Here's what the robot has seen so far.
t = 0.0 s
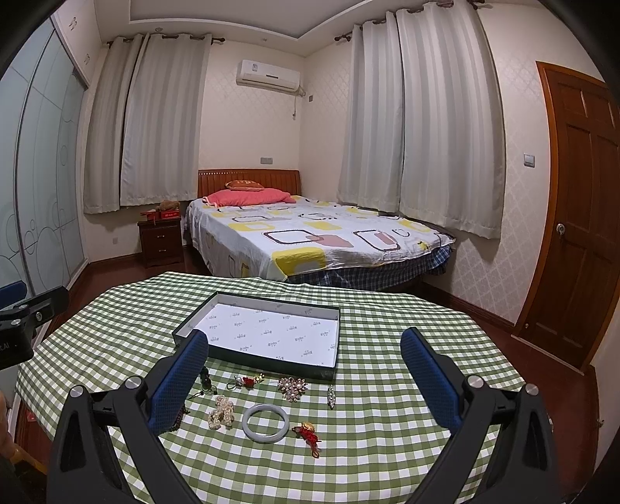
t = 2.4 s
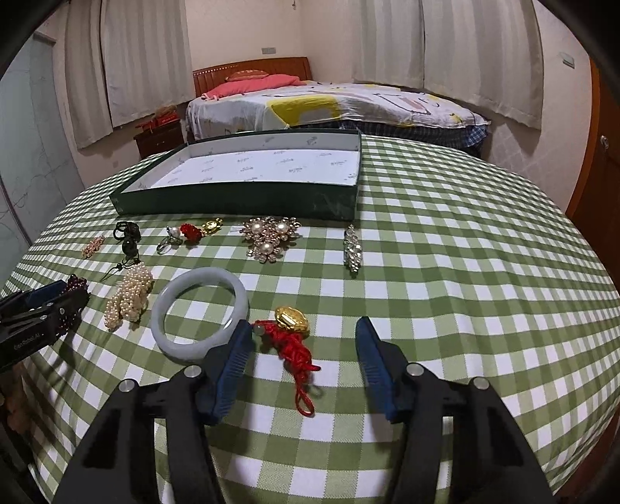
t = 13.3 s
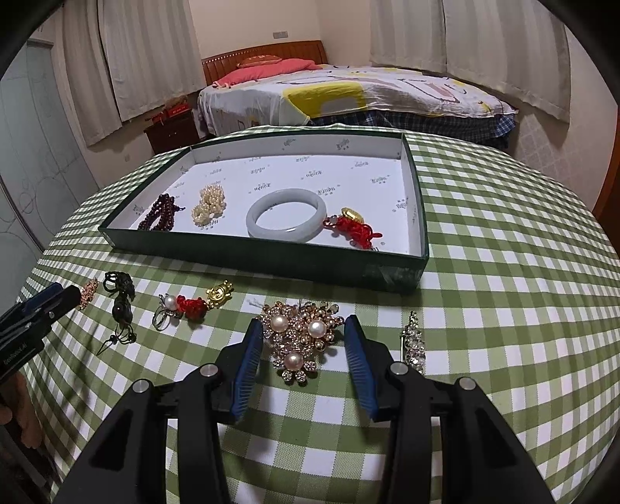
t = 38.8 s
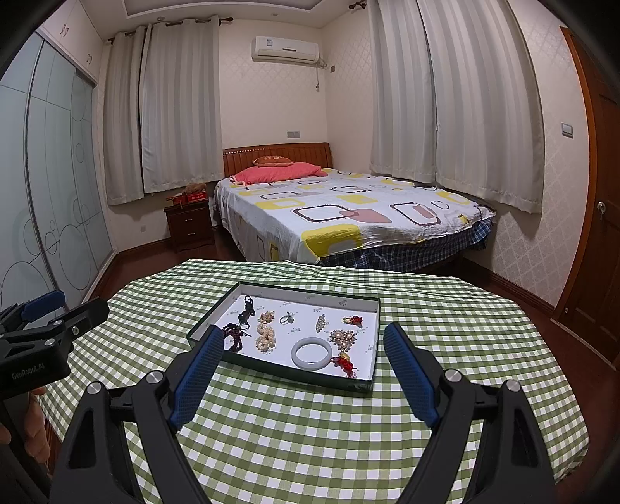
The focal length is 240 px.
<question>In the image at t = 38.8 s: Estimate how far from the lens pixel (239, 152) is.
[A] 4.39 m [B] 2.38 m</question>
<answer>[B]</answer>
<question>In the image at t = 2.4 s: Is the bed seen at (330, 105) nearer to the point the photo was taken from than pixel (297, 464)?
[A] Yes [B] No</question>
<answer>[B]</answer>
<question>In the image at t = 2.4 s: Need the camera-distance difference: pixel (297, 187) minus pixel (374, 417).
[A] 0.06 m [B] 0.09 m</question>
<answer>[B]</answer>
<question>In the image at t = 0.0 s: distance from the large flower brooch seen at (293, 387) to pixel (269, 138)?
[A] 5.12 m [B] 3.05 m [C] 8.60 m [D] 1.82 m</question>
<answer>[B]</answer>
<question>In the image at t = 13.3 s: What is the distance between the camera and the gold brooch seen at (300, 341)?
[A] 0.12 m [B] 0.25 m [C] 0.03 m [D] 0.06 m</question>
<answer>[A]</answer>
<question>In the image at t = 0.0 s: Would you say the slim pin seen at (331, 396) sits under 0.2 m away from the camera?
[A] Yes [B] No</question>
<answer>[B]</answer>
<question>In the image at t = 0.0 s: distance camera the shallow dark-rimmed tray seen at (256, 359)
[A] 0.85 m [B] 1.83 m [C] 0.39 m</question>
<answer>[C]</answer>
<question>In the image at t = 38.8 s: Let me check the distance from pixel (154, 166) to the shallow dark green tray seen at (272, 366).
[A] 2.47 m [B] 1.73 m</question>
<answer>[A]</answer>
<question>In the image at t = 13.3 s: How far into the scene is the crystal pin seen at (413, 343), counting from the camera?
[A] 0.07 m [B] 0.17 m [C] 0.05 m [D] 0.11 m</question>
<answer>[D]</answer>
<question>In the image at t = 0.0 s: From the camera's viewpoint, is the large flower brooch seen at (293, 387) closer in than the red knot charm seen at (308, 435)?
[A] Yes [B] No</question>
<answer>[B]</answer>
